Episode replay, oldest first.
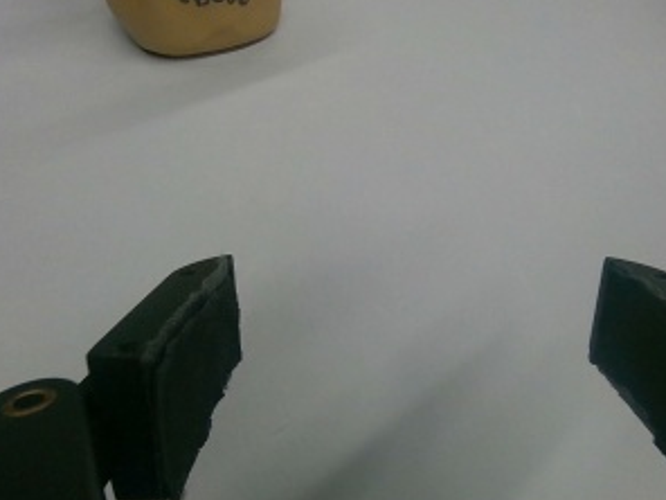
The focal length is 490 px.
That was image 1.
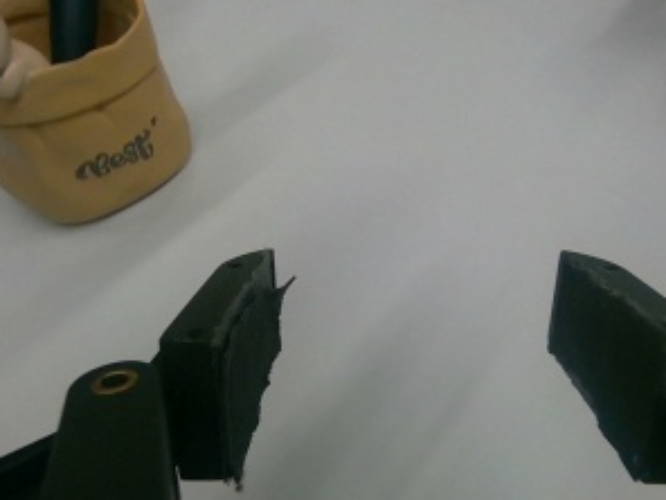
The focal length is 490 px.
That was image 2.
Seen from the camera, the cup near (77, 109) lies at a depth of 19cm.
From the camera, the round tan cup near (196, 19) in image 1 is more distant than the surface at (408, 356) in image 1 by 7cm.
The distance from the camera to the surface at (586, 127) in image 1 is 24cm.
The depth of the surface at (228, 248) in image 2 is 23cm.
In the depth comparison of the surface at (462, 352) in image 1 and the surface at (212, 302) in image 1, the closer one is the surface at (212, 302) in image 1.
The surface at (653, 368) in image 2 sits 7cm from the camera.
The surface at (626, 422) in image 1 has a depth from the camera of 15cm.
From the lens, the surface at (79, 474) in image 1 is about 5cm away.
